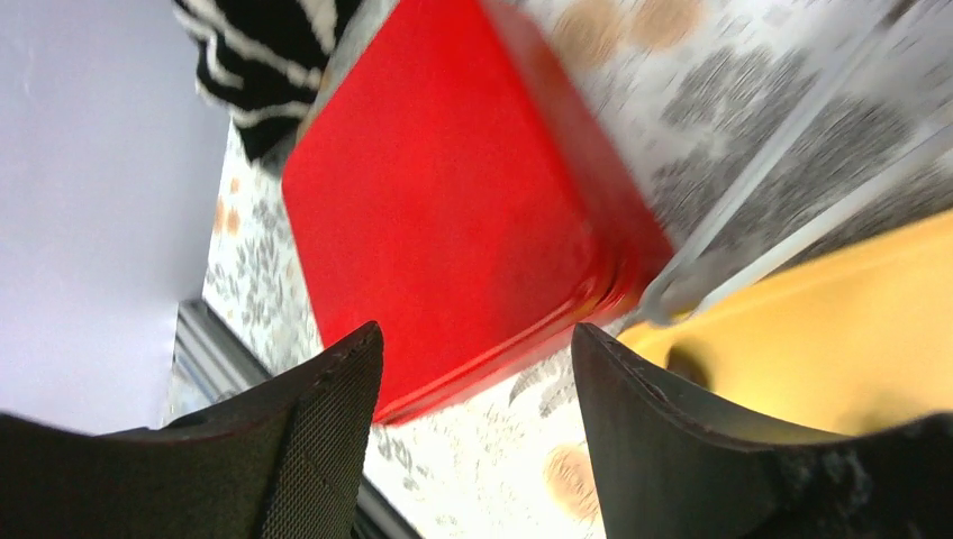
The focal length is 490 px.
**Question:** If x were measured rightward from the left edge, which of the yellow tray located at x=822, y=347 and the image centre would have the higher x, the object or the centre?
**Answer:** The object

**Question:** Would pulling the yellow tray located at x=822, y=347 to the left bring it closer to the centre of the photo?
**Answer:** Yes

